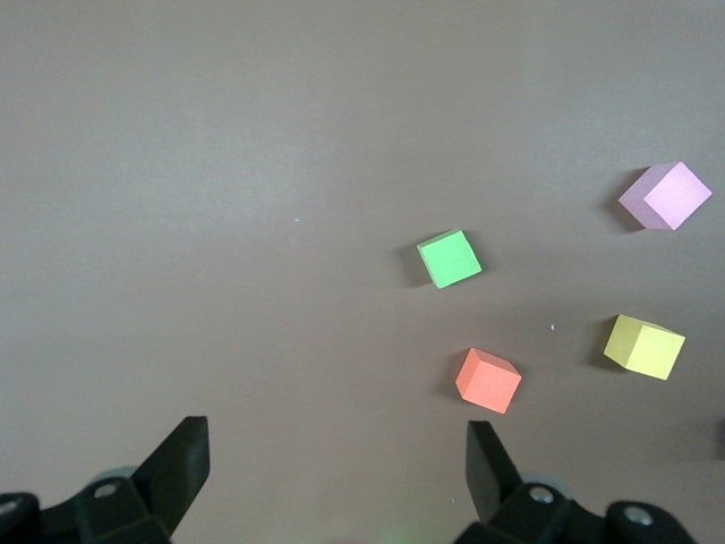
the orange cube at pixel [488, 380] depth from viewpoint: 596 mm
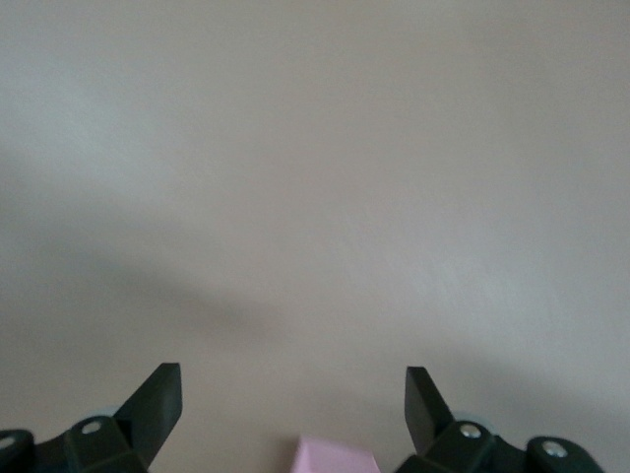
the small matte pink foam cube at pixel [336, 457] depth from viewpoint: 329 mm
